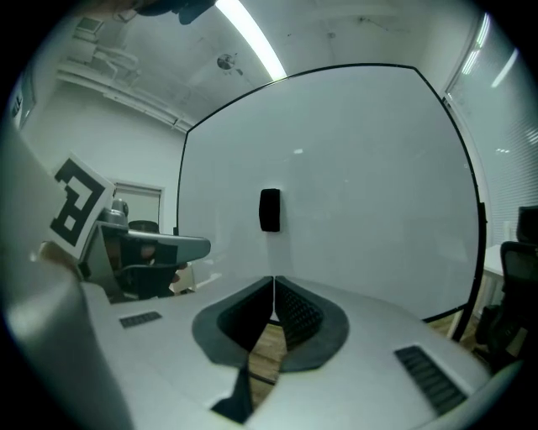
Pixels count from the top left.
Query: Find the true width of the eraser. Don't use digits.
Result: fifty-four millimetres
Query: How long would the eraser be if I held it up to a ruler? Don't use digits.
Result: one hundred eleven millimetres
